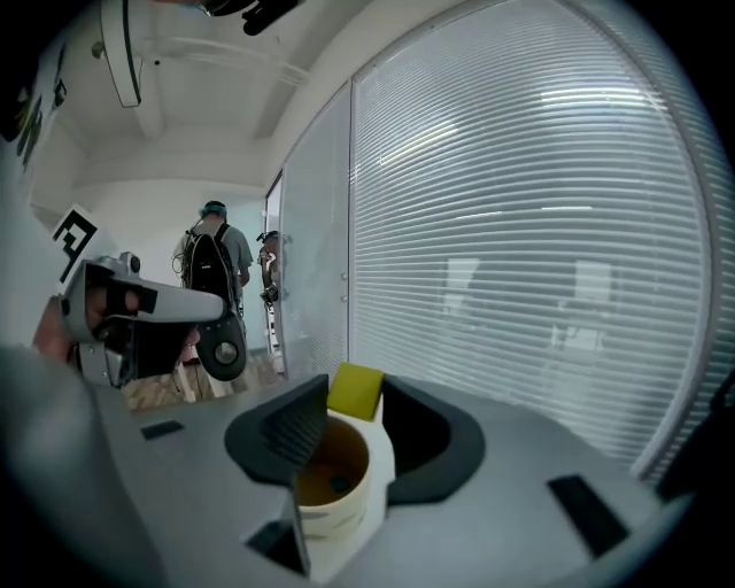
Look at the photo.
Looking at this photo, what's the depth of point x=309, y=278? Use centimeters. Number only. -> 95.9
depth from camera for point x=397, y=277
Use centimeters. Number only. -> 54.2
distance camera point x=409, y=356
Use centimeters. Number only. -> 52.1
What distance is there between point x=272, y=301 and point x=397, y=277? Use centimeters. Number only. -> 143.8
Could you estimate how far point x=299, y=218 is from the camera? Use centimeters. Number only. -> 106.0
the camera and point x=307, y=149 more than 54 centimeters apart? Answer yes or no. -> yes
